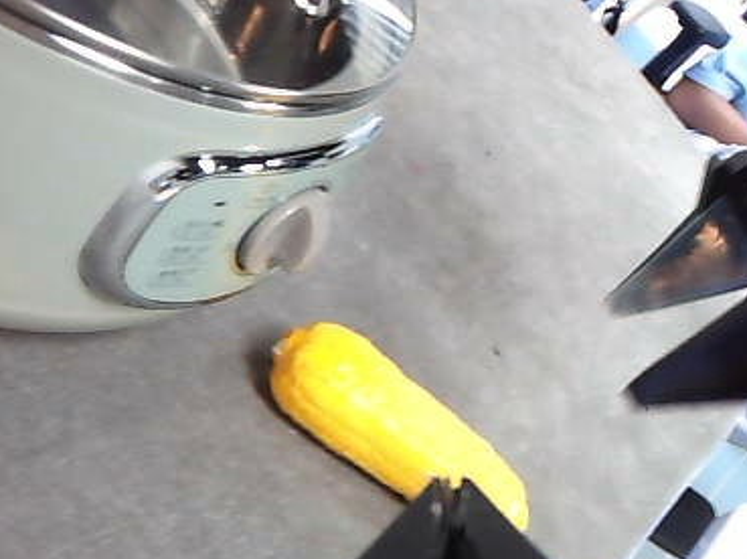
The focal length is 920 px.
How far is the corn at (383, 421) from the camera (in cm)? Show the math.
True size ≈ 13.3 cm
Edges: (280, 342), (523, 528)
Apparent size = sqrt((523 - 280)^2 + (528 - 342)^2) = 306 px
Distance = focal length * true size / apparent size = 920 * 13.3 / 306 = 40.0 cm
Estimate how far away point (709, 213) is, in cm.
35.6
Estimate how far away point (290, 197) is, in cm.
30.1
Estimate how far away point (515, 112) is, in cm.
69.3
